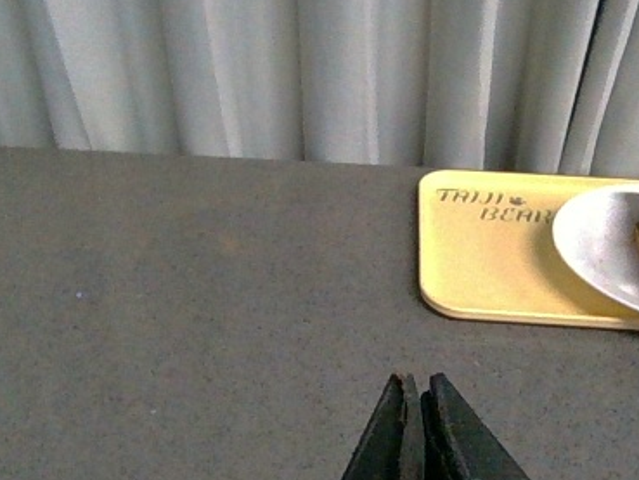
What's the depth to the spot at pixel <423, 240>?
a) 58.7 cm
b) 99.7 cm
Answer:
a
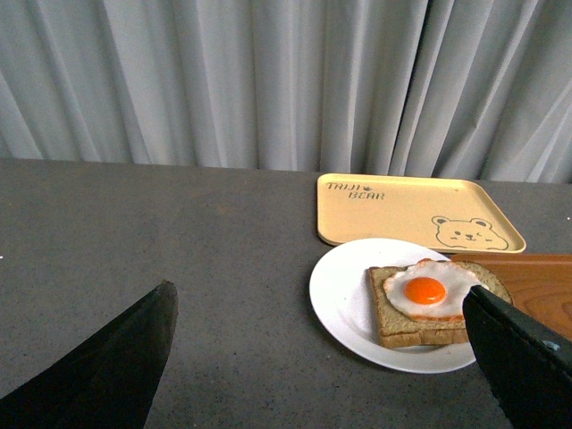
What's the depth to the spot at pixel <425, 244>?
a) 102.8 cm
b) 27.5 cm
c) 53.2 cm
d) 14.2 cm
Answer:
c
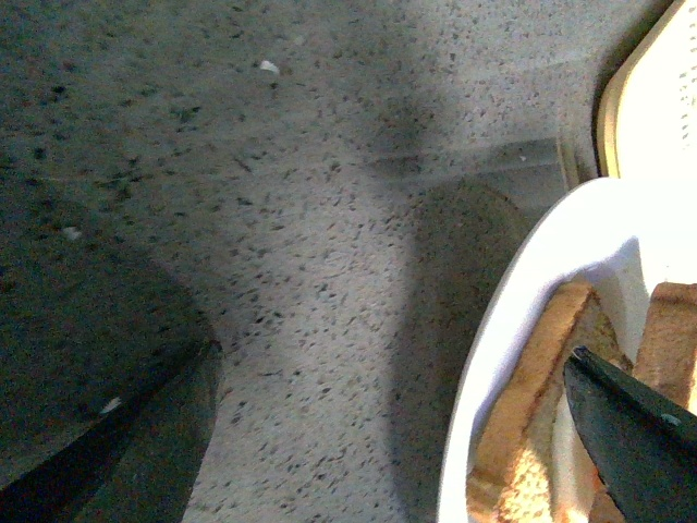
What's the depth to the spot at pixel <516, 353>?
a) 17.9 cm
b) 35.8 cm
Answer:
a
